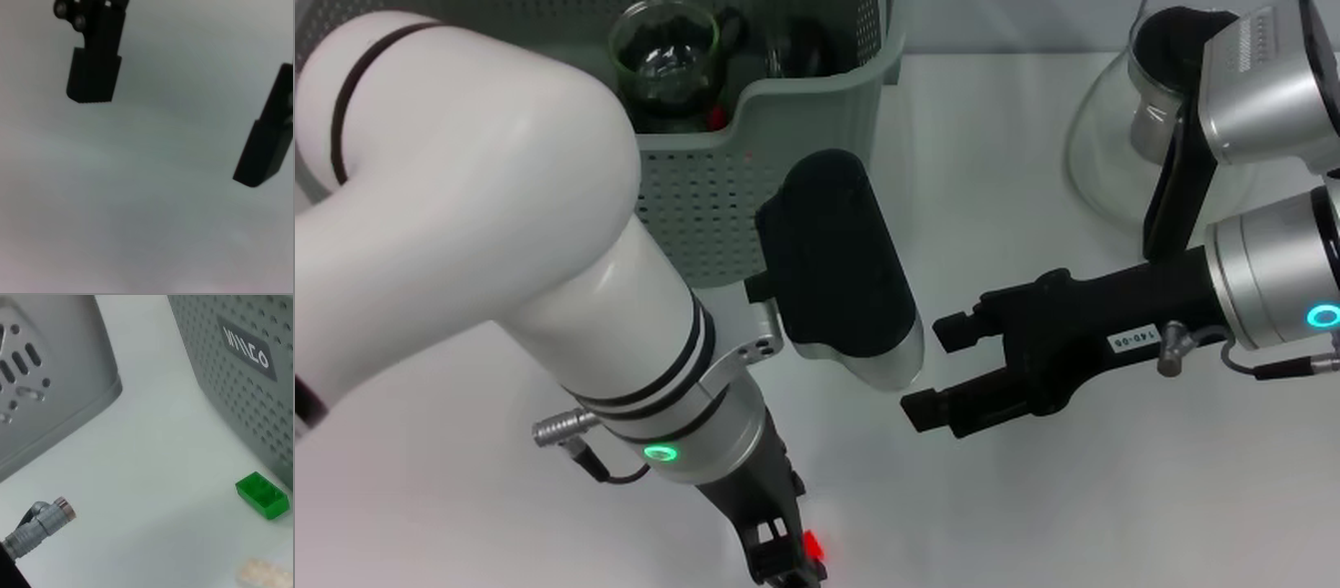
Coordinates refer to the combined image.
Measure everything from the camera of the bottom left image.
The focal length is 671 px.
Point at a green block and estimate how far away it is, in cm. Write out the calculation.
Position in the image: (262, 496)
Edges: (253, 507), (273, 484)
Size in pixels = √((273 - 253)² + (507 - 484)²) = 30 px
Physical size ≈ 1.8 cm
Distance from the camera = focal length · physical size / size in pixels = 671 · 1.8 / 30 = 40.3 cm
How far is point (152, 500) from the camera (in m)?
0.436
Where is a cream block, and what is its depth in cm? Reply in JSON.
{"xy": [272, 579], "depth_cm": 34.7}
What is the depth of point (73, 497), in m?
0.469
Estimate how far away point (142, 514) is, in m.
0.431
